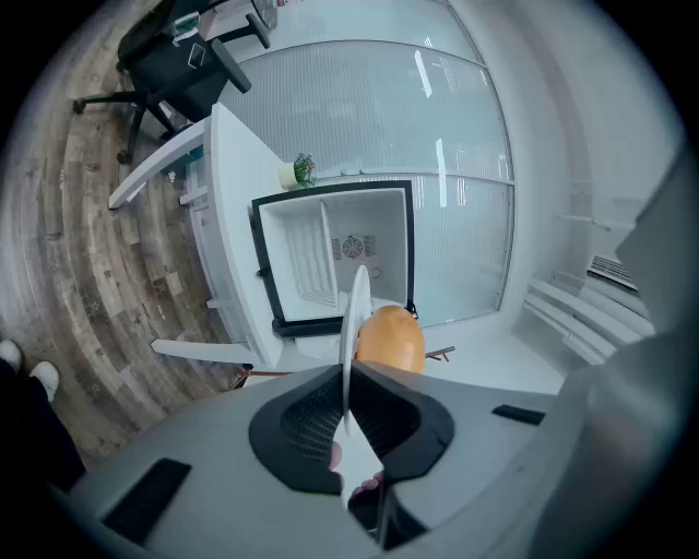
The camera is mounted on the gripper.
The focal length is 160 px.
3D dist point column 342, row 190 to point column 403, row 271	30.0 centimetres.
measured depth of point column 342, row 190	40.8 centimetres.
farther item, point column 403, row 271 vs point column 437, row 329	Point column 437, row 329.
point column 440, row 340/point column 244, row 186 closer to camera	Point column 244, row 186.
